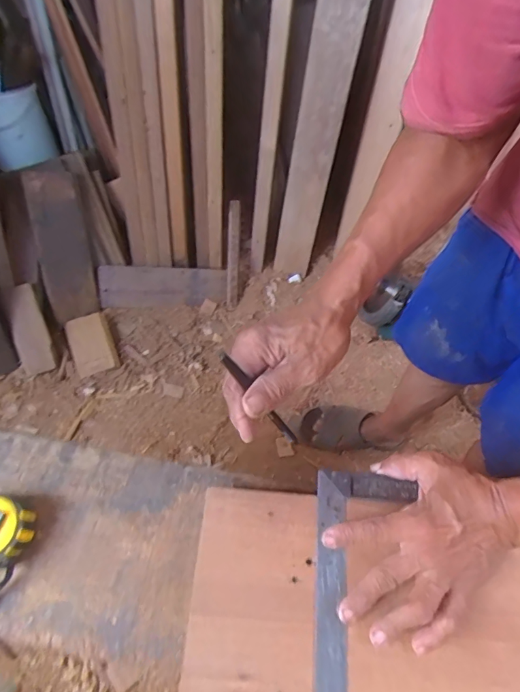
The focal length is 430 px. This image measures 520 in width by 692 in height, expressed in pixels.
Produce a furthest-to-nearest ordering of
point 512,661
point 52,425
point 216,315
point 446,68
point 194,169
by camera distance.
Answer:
point 216,315 > point 194,169 > point 52,425 > point 512,661 > point 446,68

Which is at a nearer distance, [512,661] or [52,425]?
[512,661]

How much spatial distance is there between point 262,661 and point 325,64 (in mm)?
1077

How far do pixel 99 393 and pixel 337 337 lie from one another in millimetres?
863

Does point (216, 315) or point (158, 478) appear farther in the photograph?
point (216, 315)

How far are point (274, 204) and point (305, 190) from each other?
106mm

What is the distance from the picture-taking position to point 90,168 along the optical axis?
108.5cm

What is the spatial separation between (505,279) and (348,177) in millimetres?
790

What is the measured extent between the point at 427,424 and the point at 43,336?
1.01m

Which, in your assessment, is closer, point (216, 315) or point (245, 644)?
point (245, 644)

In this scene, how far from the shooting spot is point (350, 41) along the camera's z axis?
0.91 m

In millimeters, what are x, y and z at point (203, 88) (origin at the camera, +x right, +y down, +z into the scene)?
(-129, -585, 967)

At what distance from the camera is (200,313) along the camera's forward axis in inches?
47.93

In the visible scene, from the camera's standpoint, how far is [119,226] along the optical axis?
3.944ft

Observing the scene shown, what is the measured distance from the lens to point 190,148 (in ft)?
3.65

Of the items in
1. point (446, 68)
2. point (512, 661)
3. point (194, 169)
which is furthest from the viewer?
point (194, 169)

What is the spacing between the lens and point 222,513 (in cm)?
40.9

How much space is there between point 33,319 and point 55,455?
0.69m

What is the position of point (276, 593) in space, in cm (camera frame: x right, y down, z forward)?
(1.5, 22.2, 38.2)

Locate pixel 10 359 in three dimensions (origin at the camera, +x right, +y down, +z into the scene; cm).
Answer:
(-60.0, 3.2, 102.5)

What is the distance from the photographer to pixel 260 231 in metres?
1.27

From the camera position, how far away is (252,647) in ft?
1.19

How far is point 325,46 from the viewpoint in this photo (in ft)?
3.06
